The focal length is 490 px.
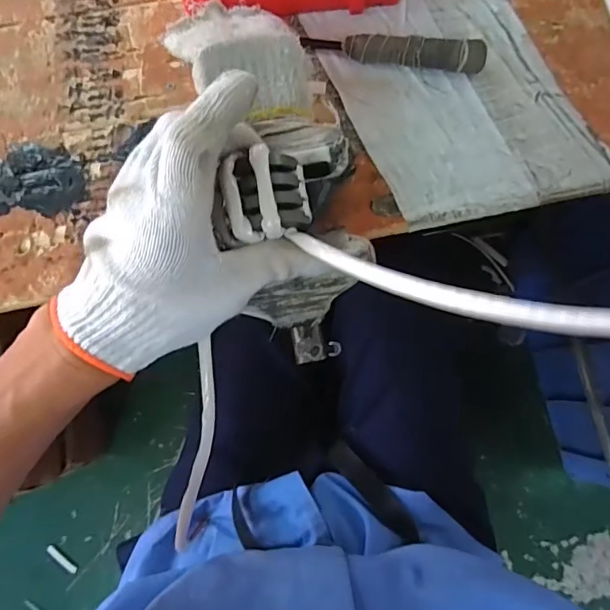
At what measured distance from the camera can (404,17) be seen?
18.72 inches

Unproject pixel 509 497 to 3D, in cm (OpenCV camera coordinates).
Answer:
(49.1, 45.5, 117.4)

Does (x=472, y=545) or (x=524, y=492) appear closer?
(x=472, y=545)

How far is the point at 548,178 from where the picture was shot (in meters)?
0.443

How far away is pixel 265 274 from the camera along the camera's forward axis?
28.2cm

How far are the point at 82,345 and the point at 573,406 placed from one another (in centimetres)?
119.9

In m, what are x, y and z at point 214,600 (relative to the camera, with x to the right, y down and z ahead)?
(-0.062, 0.207, 0.368)

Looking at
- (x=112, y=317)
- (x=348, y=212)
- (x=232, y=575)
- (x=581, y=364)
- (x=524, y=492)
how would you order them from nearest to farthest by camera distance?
1. (x=112, y=317)
2. (x=232, y=575)
3. (x=348, y=212)
4. (x=581, y=364)
5. (x=524, y=492)

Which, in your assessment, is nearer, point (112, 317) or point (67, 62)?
point (112, 317)

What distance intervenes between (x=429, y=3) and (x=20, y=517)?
1281mm

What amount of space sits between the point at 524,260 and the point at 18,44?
108.8 centimetres

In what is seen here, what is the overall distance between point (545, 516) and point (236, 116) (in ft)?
4.140

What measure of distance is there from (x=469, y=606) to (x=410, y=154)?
1.194 feet

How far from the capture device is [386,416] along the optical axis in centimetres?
52.7

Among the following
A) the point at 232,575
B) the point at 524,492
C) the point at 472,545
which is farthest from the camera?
the point at 524,492

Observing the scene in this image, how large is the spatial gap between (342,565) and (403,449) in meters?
0.166

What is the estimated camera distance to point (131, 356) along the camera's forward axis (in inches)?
11.02

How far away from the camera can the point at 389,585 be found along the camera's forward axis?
1.256 feet

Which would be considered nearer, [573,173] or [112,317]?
[112,317]

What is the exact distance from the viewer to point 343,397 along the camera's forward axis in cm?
55.9

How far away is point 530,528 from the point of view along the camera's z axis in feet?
3.811

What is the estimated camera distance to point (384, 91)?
0.463 metres

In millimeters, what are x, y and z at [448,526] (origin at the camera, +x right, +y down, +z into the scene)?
(144, 216, 492)
